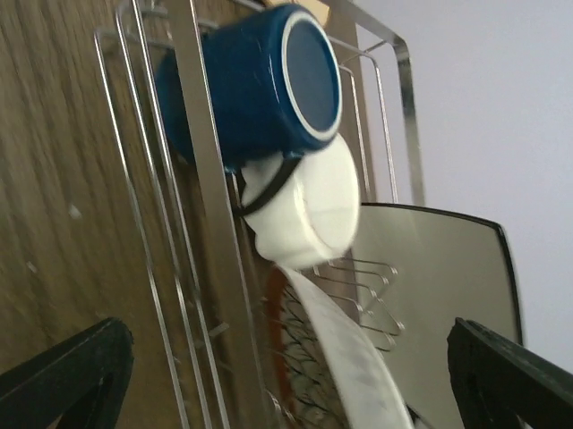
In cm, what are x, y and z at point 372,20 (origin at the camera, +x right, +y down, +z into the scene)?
(7.0, -15.6, 27.7)

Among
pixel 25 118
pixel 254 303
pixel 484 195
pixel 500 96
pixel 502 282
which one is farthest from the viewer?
pixel 484 195

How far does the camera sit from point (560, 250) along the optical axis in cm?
46.7

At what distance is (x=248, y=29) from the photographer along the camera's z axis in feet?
0.566

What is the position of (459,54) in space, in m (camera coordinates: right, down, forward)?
(0.243, -0.223, 0.480)

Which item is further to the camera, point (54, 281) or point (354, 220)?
point (354, 220)

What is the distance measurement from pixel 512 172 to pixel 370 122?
0.718 feet

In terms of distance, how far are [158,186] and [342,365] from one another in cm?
16.5

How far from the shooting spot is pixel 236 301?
0.478 ft

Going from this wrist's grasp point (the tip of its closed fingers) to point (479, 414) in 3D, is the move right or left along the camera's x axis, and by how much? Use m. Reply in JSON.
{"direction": "right", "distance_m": 0.043}

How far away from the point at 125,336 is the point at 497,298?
22.9 cm

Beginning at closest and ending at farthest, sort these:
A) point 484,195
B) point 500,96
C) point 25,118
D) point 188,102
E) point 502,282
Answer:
point 188,102 < point 25,118 < point 502,282 < point 500,96 < point 484,195

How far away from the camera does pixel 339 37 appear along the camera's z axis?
49.8 centimetres

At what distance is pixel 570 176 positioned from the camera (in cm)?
44.2

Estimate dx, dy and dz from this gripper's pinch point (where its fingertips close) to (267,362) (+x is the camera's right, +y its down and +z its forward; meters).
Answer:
(-0.018, 0.104, 0.230)

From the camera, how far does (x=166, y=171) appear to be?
9.49 inches

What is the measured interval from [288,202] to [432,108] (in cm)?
37.0

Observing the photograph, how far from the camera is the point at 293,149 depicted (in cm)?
19.2

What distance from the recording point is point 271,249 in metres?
0.275

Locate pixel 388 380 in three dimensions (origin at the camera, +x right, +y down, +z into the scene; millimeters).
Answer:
(50, 80, 168)

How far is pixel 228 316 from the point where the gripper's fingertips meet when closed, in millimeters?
62

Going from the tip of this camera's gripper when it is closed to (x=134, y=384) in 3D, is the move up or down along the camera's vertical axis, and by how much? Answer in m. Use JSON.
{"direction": "down", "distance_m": 0.074}

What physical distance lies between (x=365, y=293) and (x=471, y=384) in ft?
1.083

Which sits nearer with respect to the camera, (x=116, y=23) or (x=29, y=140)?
(x=29, y=140)

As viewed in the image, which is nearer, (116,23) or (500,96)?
(116,23)

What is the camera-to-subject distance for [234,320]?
14.9cm

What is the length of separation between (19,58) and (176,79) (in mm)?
77
